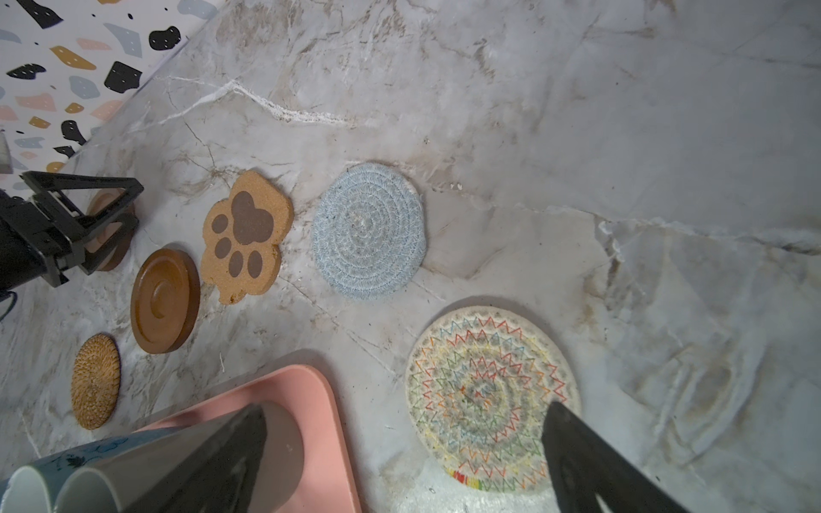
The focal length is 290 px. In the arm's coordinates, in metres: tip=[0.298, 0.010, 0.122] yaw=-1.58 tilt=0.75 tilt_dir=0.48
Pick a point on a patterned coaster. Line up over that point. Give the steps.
Patterned coaster: pixel (488, 371)
Spot straight below the gripper: (470, 366)
Offset right in the image ≈ 0.011 m
Offset up in the image ≈ -0.003 m
Image right, in the arm's axes = (cos(yaw), sin(yaw)) = (cos(-1.58), sin(-1.58)) = (-0.009, -1.000)
Image up, in the arm's axes = (-sin(yaw), cos(yaw)) = (1.000, -0.009)
Move = offset right * image right + offset up * image up = 0.011 * (-0.009, -1.000) + (-0.003) * (1.000, -0.009) = (-0.003, -0.011) m
Goal = tip + move = (0.298, 0.010) + (-0.003, -0.011) = (0.295, -0.001) m
Distance to move = sqrt((-0.003)^2 + (-0.011)^2) = 0.011 m
Lined up before moving (within 0.02 m)? 0.011 < 0.02, so yes
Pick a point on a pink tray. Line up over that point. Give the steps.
Pink tray: pixel (297, 387)
Spot straight below the gripper: (470, 366)
Offset right in the image ≈ -0.144 m
Offset up in the image ≈ -0.026 m
Image right, in the arm's axes = (cos(yaw), sin(yaw)) = (cos(-1.58), sin(-1.58)) = (-0.009, -1.000)
Image up, in the arm's axes = (-sin(yaw), cos(yaw)) = (1.000, -0.009)
Move = offset right * image right + offset up * image up = -0.144 * (-0.009, -1.000) + (-0.026) * (1.000, -0.009) = (-0.025, 0.144) m
Goal = tip + move = (0.298, 0.010) + (-0.025, 0.144) = (0.273, 0.154) m
Distance to move = sqrt((-0.025)^2 + 0.144^2) = 0.146 m
Lined up before moving (within 0.02 m)? 0.146 >= 0.02, so no
